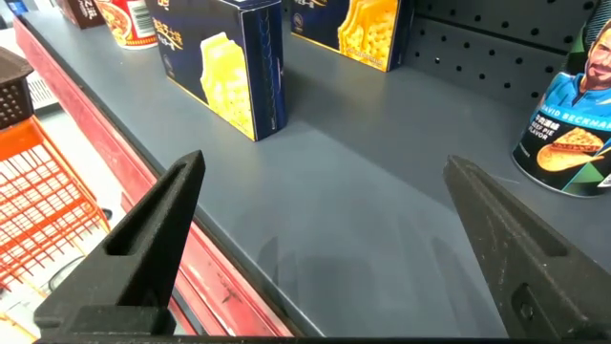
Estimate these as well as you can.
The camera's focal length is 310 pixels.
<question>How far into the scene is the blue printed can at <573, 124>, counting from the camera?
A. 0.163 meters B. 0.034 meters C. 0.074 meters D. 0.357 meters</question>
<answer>A</answer>
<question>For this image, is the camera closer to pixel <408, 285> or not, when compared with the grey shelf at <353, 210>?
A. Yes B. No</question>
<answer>A</answer>
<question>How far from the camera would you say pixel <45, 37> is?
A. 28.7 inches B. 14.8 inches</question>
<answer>B</answer>
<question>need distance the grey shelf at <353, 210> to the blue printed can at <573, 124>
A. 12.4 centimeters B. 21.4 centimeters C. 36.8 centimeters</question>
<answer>A</answer>
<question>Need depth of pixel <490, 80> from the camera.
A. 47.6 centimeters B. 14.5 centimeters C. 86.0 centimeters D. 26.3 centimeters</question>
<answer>D</answer>
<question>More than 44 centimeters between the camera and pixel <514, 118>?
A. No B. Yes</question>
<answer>A</answer>
